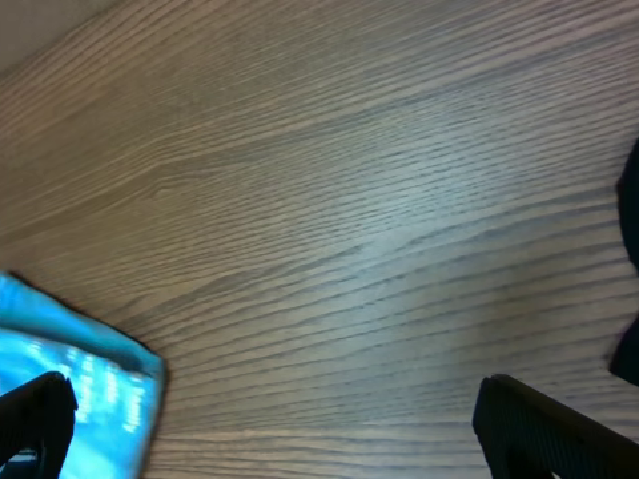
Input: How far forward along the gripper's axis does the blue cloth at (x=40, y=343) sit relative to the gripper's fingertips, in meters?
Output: 0.245 meters
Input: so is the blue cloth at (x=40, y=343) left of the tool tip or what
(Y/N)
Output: Y
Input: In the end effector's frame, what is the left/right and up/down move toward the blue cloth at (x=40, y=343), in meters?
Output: left: 0.216 meters; down: 0.181 meters
